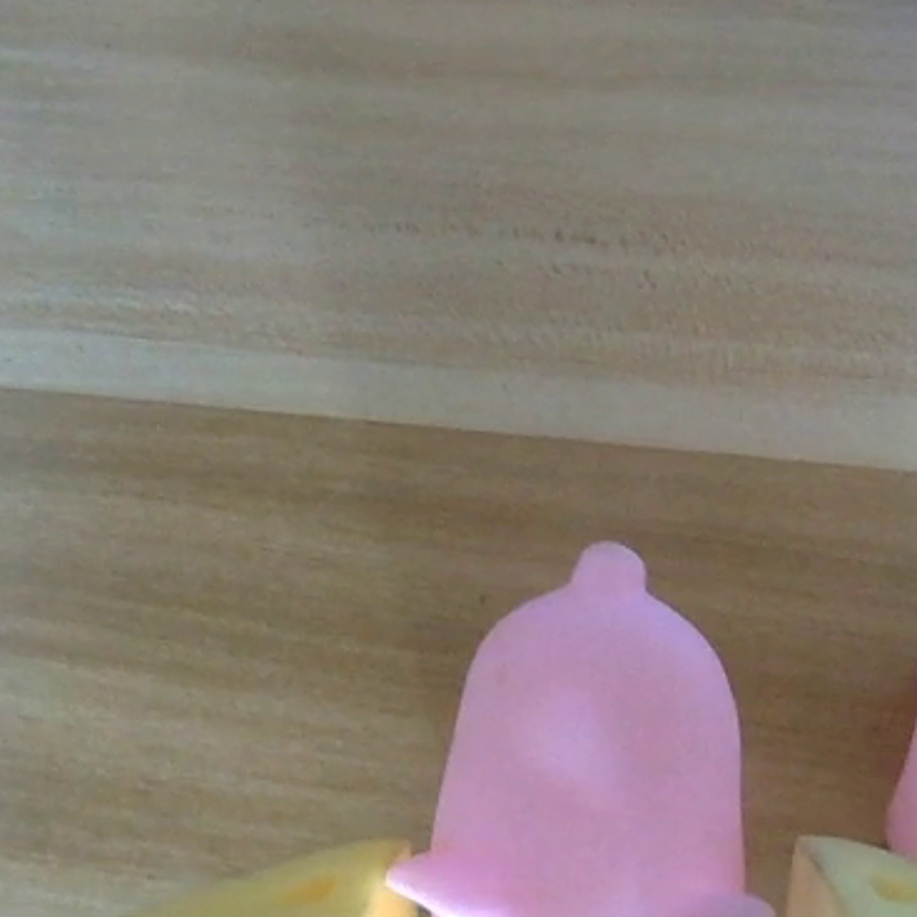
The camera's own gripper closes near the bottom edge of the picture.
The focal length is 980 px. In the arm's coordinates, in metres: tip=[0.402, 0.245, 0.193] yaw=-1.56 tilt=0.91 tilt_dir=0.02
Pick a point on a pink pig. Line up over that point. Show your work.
Pink pig: pixel (586, 816)
Where the gripper would land: (604, 890)
Offset right in the picture ≈ -0.001 m
Offset up in the picture ≈ 0.004 m
Picture right, in the arm's axes = (cos(yaw), sin(yaw)) = (cos(-1.56), sin(-1.56)) = (0.011, -1.000)
Picture up, in the arm's axes = (-sin(yaw), cos(yaw)) = (1.000, 0.011)
Move = offset right * picture right + offset up * picture up = -0.001 * (0.011, -1.000) + 0.004 * (1.000, 0.011) = (0.004, 0.001) m
Goal = tip + move = (0.402, 0.245) + (0.004, 0.001) = (0.406, 0.246) m
Length of the move = sqrt(0.004^2 + 0.001^2) = 0.004 m
Already lined up (within 0.02 m)? 0.004 < 0.02, so yes
